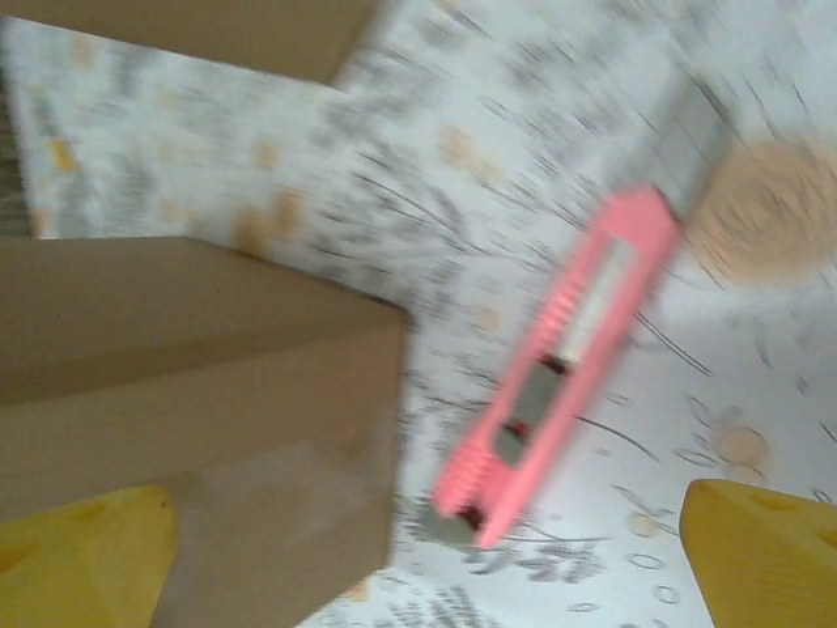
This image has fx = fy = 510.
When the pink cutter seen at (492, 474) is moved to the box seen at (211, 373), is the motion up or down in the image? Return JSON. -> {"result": "up"}
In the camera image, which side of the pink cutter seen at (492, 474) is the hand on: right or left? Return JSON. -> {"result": "left"}
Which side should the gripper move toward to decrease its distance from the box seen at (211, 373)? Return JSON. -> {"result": "left"}
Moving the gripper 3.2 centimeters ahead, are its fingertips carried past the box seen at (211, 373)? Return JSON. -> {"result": false}
